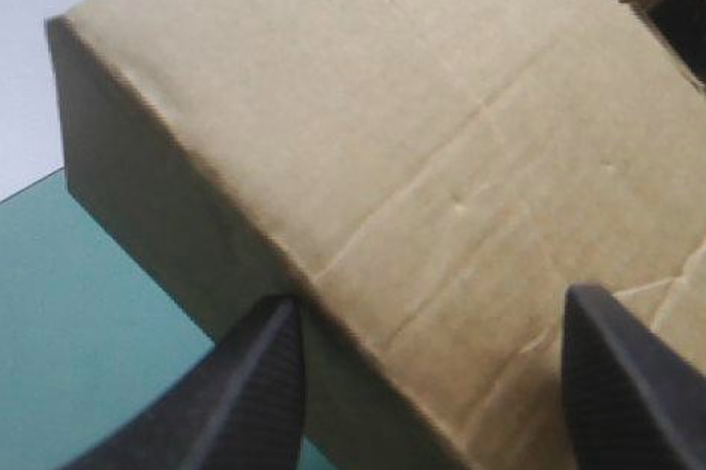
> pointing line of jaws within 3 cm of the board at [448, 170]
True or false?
True
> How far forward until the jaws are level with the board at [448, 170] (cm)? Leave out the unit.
2.5
